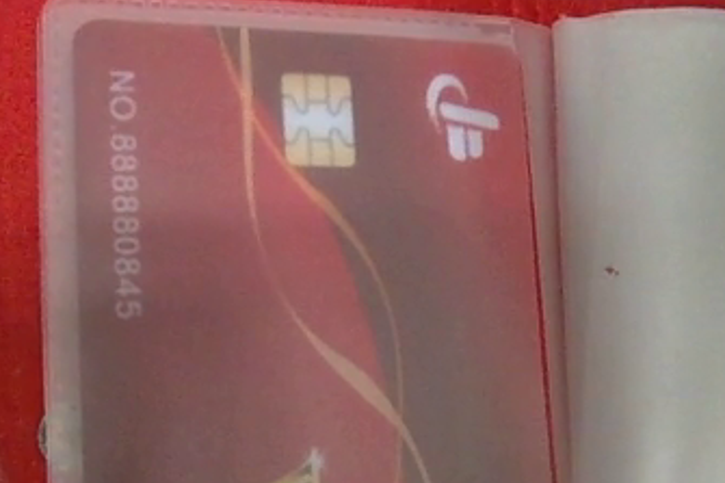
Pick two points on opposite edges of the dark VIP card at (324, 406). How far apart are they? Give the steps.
Real span ≈ 5.3 cm
Opposite edges: (78, 426), (544, 389)
Span in pixels = √((544 − 78)² + (426 − 389)²) = 467 px
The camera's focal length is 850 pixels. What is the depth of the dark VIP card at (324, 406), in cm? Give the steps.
Distance = focal length × real span / span in pixels = 850 × 5.3 / 467 = 9.6 cm
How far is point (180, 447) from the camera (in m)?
0.089
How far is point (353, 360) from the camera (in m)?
0.094
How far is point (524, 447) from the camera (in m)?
0.098
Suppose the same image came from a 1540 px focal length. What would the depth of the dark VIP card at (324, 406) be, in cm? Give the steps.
Distance = focal length × real span / span in pixels = 1540 × 5.3 / 467 = 17.5 cm
